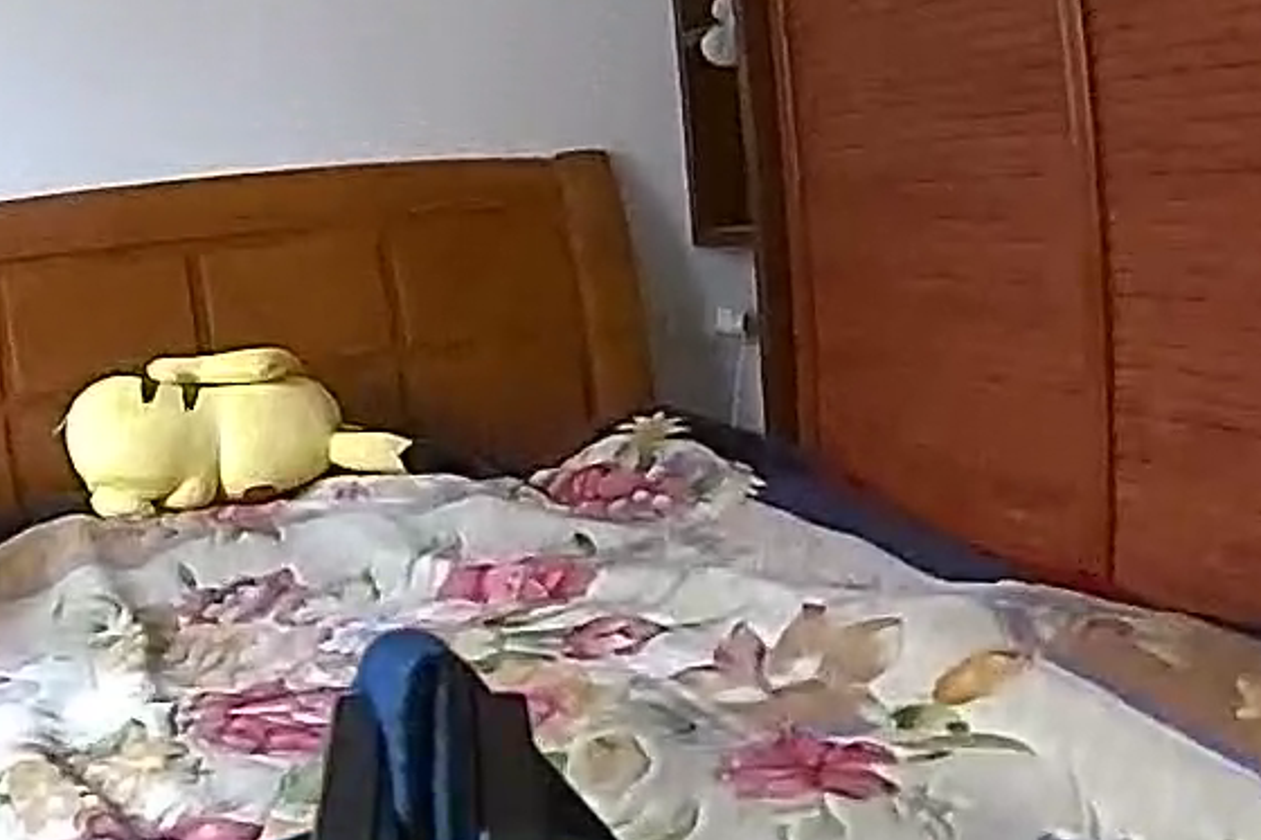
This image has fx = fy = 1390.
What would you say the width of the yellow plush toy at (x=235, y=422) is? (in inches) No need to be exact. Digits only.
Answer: 8
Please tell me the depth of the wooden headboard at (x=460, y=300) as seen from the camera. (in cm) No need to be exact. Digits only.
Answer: 222
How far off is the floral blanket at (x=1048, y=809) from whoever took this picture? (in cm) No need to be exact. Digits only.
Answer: 88
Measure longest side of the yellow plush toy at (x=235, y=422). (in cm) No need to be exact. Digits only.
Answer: 37
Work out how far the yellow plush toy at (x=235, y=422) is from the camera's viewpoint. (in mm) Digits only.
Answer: 1875
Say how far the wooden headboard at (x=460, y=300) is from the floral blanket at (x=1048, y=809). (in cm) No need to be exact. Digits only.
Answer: 146
